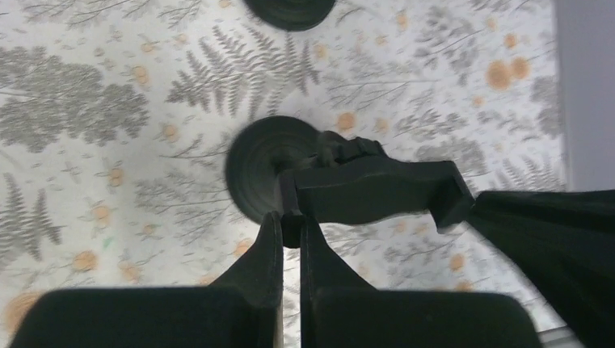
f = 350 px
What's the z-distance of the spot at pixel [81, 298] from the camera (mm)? 33 mm
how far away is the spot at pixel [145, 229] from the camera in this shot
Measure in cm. 31.2 cm
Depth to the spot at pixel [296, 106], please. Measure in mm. 366 mm
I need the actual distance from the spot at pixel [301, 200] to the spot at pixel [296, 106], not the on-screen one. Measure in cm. 24.3 cm
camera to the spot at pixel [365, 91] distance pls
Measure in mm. 394 mm
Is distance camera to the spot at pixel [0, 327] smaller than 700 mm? Yes
